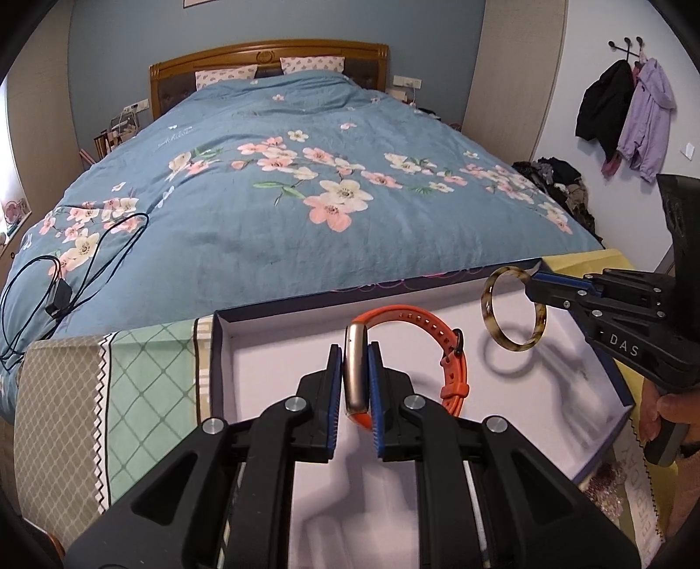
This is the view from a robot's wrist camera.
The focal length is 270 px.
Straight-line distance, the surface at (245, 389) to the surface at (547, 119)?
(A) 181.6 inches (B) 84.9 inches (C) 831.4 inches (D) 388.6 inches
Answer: (B) 84.9 inches
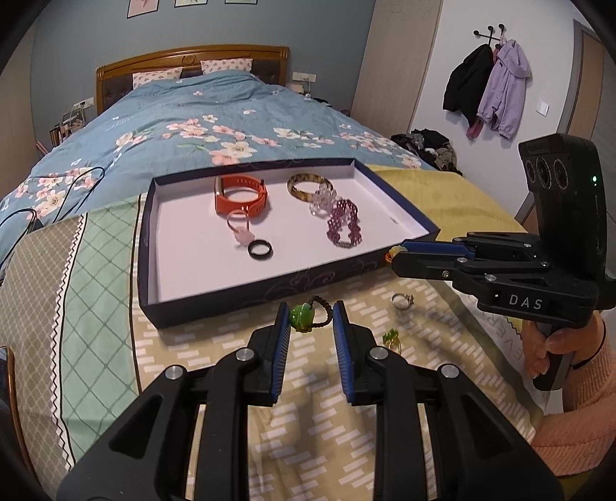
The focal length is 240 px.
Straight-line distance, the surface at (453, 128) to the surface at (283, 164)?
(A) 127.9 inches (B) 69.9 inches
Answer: (B) 69.9 inches
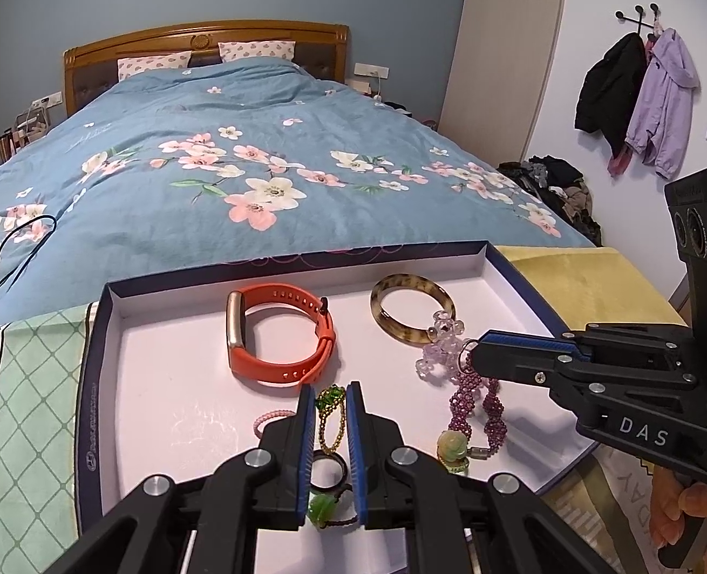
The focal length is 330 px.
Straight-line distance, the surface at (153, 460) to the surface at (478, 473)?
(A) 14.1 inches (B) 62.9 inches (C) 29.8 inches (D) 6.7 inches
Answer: (D) 6.7 inches
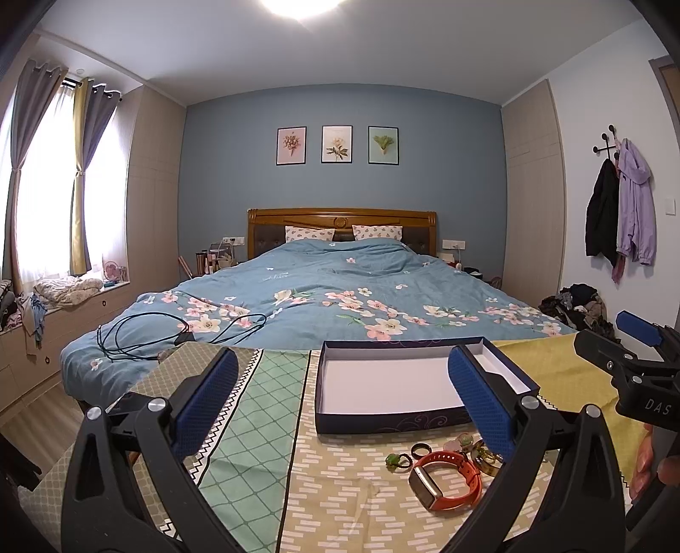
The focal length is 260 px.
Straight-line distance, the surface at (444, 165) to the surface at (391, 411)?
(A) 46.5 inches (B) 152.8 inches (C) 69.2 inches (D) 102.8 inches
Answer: (D) 102.8 inches
